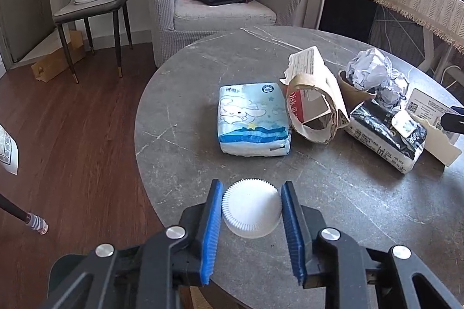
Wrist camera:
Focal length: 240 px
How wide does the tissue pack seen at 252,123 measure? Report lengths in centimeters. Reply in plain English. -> The true width of the tissue pack seen at 252,123 is 5.6 cm.
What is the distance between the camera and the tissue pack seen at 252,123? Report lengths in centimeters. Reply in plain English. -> The tissue pack seen at 252,123 lies at roughly 18.7 cm from the camera.
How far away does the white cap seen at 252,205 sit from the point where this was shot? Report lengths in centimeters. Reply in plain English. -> In this image, the depth of the white cap seen at 252,205 is roughly 11.6 cm.
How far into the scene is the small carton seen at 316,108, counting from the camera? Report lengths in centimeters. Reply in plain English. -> The small carton seen at 316,108 is at a depth of 20.2 cm.
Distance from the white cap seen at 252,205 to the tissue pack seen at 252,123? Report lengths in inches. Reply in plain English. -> The distance of the tissue pack seen at 252,123 from the white cap seen at 252,205 is about 3.2 in.
